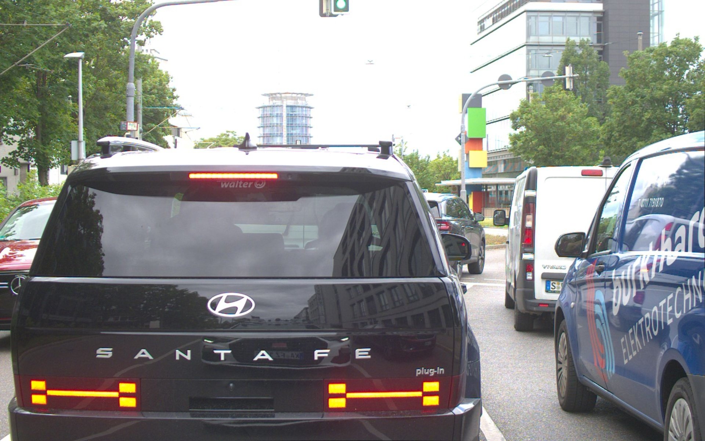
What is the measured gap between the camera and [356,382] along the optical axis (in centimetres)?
436

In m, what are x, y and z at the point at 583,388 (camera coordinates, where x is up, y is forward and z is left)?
(-1.20, 8.82, -1.63)

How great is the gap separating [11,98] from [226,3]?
59.0ft

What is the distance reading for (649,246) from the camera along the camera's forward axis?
698 cm

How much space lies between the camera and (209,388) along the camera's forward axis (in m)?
4.27

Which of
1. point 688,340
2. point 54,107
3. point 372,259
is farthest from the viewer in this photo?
point 54,107

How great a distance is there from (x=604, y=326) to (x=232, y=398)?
4086 mm

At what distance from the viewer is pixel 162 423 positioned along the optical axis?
4.42 meters

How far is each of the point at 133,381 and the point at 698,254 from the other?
2859mm

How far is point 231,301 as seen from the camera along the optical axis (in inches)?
169

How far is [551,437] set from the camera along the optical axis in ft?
26.7

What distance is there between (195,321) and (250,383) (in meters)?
0.29

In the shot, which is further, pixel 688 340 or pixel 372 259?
pixel 688 340

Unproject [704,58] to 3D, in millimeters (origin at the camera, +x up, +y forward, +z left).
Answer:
(8047, 65009, -18314)

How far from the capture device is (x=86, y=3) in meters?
48.3

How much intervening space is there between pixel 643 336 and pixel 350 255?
2869 millimetres

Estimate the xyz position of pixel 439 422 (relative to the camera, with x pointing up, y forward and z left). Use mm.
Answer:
(-726, 4463, -318)

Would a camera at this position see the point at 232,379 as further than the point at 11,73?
No

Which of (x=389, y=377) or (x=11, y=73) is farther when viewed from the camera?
(x=11, y=73)

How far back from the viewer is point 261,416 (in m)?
4.41

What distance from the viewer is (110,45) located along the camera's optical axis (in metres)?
50.9

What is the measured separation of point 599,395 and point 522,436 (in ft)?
2.46

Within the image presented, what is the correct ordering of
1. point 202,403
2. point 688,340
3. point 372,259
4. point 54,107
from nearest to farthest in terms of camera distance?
point 202,403
point 372,259
point 688,340
point 54,107
